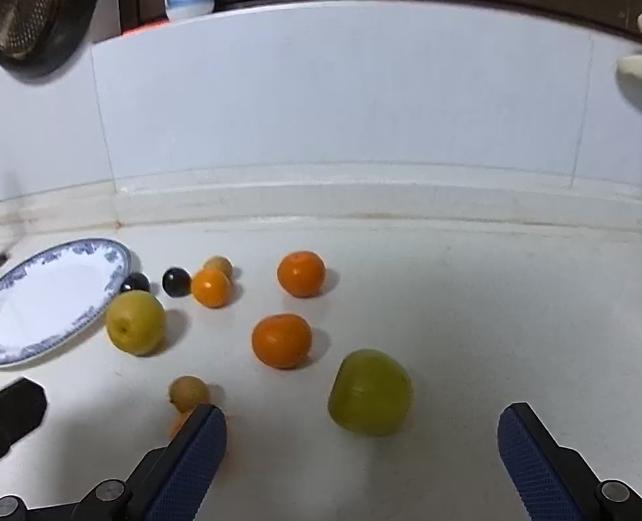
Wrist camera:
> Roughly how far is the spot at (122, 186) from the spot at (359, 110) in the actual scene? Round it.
Looks like 33 cm.
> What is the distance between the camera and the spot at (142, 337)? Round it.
Approximately 28 cm.
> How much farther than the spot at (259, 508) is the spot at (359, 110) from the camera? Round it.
About 24 cm further away.
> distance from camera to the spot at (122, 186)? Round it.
Depth: 50 cm.
